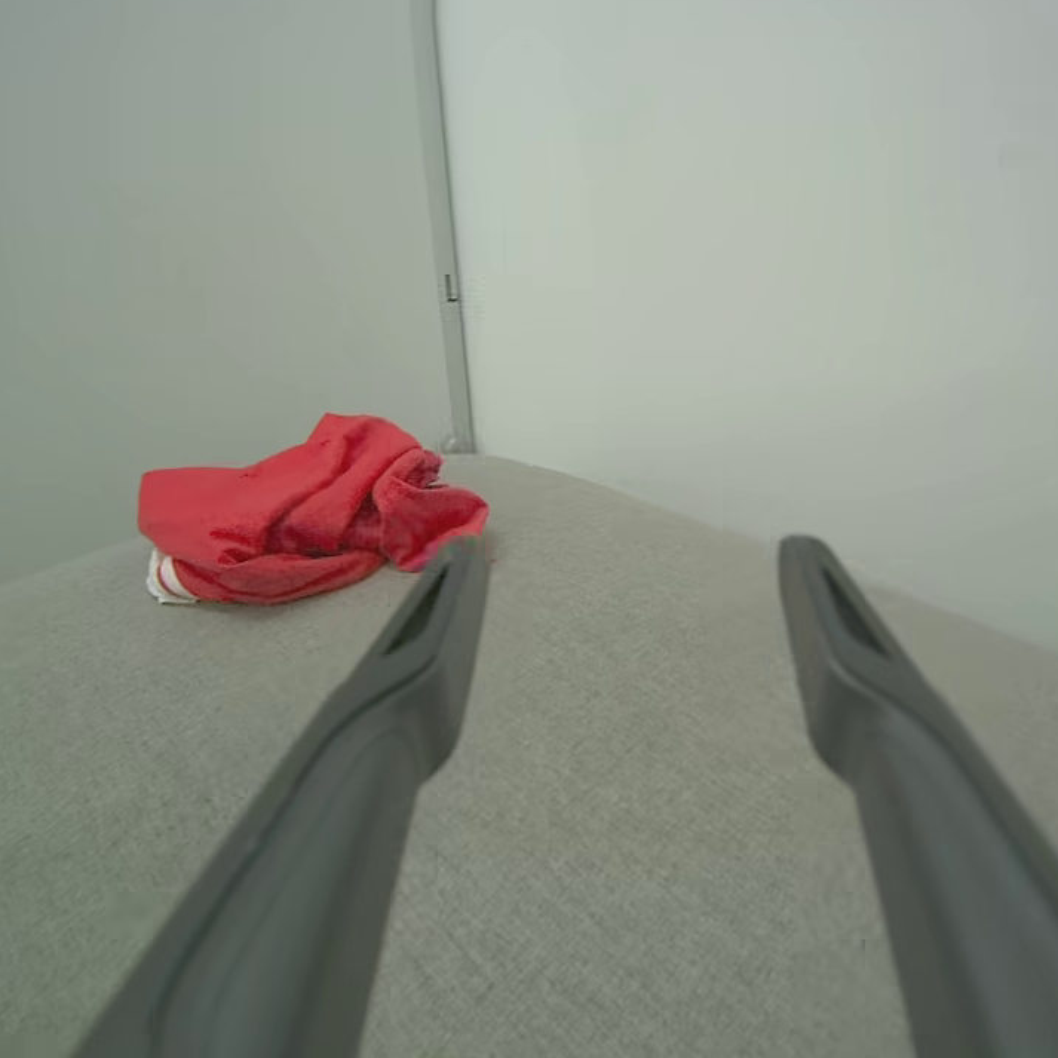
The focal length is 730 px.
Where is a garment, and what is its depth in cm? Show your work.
Position in the image: (301, 511)
Endpoints: (154, 545), (438, 477)
Apparent span = sqrt((438 - 154)**2 + (545 - 477)**2) = 292 px
True span ~ 16.4 cm
Distance = focal length * true span / apparent span = 730 * 16.4 / 292 = 41.0 cm
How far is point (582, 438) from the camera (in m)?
0.872
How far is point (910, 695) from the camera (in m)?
0.076
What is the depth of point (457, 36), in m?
0.820
